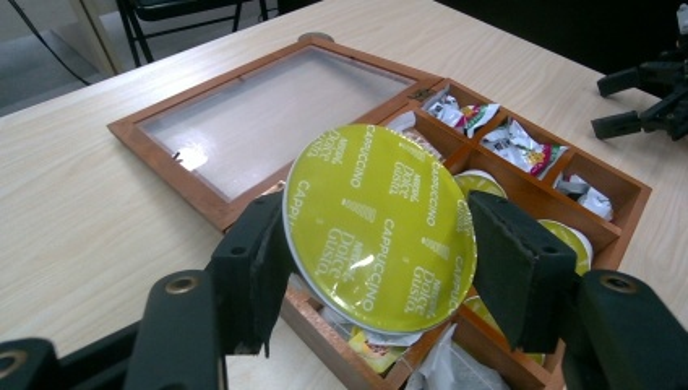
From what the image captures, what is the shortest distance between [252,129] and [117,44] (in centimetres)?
142.6

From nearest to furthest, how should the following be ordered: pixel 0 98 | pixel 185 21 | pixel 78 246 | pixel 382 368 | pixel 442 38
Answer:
pixel 382 368 → pixel 78 246 → pixel 442 38 → pixel 0 98 → pixel 185 21

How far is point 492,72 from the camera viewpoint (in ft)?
1.516

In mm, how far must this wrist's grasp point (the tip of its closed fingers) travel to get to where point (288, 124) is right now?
255

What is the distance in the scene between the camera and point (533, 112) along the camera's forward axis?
0.416m

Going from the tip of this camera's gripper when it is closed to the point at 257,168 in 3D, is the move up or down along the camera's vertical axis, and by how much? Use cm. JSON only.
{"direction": "up", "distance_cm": 3.0}

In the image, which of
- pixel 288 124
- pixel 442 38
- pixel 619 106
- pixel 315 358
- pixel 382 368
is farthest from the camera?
pixel 442 38

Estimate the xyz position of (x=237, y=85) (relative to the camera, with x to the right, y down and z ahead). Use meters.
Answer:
(-0.115, -0.118, 0.378)

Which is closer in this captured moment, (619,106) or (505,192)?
(505,192)

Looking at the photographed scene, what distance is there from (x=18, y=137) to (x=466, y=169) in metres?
0.402

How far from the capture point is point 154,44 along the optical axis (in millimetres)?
1384

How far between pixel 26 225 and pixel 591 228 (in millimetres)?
419

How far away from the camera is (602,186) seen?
29.3cm

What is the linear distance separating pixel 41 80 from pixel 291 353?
1597 millimetres

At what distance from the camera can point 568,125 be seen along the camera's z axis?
0.405m

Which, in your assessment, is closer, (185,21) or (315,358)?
(315,358)

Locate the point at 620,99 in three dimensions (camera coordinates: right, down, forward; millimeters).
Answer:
(355, -122, 449)

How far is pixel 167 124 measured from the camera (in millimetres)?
324

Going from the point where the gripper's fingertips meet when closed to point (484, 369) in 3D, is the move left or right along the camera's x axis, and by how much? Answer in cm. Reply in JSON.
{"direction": "right", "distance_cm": 7.0}

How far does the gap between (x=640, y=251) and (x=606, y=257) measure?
9.9 cm

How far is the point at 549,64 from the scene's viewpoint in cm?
49.0

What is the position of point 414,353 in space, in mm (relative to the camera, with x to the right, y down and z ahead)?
(36, 82, 182)

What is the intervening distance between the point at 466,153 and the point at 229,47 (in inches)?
12.87

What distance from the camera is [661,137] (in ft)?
1.334

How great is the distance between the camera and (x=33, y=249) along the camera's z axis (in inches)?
9.95

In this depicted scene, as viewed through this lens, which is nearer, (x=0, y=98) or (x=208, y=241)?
(x=208, y=241)

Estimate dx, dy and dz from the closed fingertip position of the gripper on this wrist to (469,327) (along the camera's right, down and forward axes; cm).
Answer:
(6.1, 6.7, 8.4)
